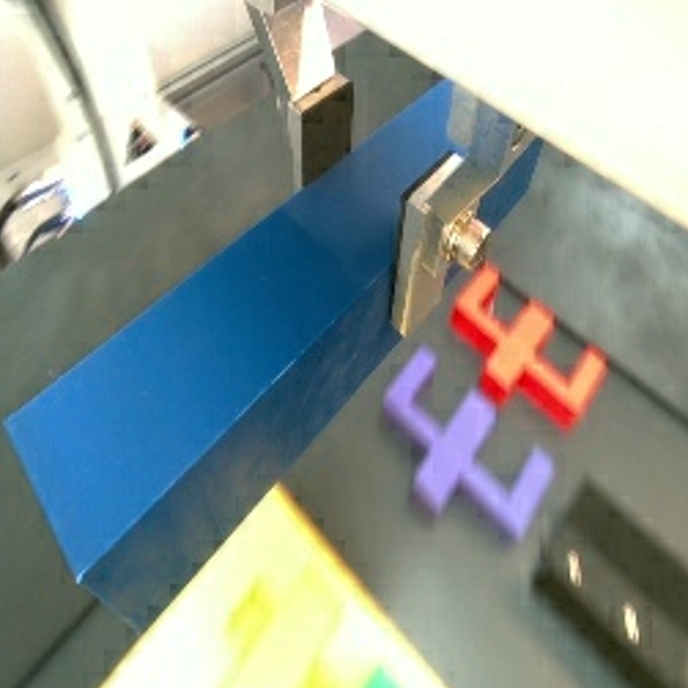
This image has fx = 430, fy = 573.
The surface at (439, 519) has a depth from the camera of 0.408 m.
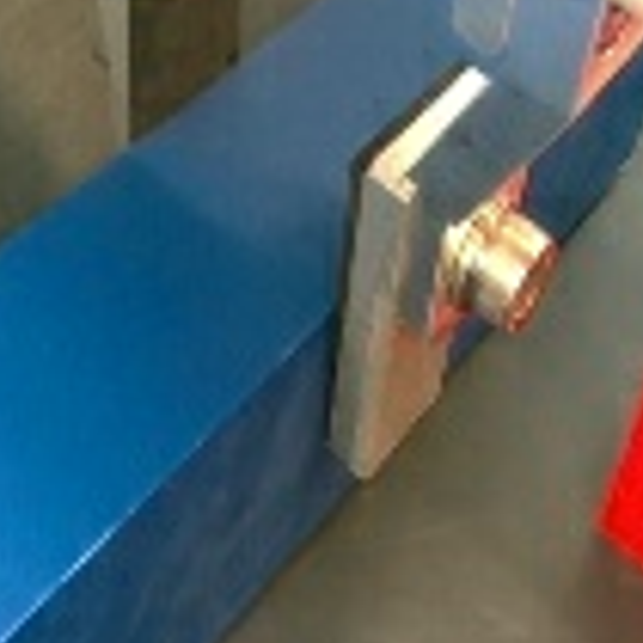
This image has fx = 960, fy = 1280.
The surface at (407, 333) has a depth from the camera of 0.143 m.
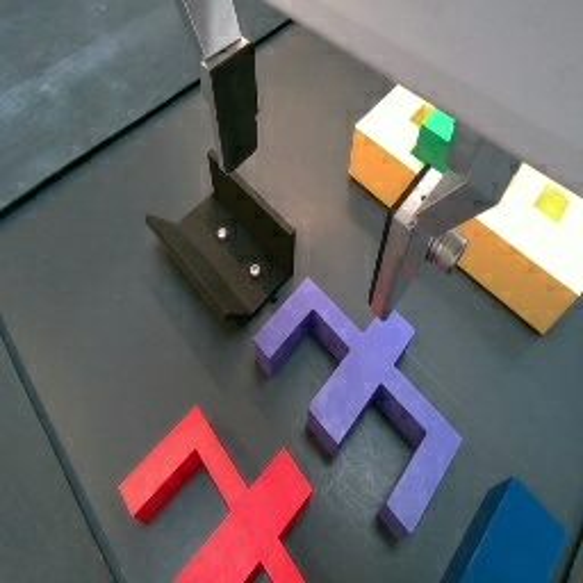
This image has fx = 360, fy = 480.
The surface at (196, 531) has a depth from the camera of 0.261 m.
